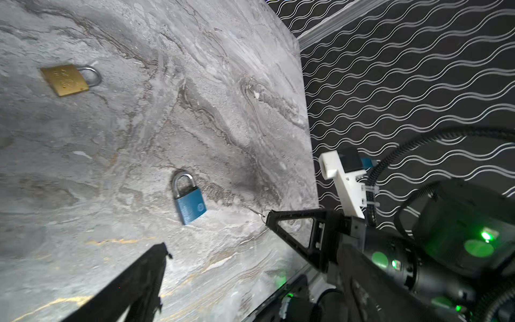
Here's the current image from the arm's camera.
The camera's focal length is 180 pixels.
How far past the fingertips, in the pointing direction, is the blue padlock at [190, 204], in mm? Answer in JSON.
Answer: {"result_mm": 127}
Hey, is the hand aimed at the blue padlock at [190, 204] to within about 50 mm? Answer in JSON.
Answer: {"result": false}
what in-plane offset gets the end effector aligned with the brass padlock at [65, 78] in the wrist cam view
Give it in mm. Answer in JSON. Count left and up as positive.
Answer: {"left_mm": 176, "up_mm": 68}
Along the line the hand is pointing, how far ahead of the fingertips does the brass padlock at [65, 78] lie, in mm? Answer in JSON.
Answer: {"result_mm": 121}
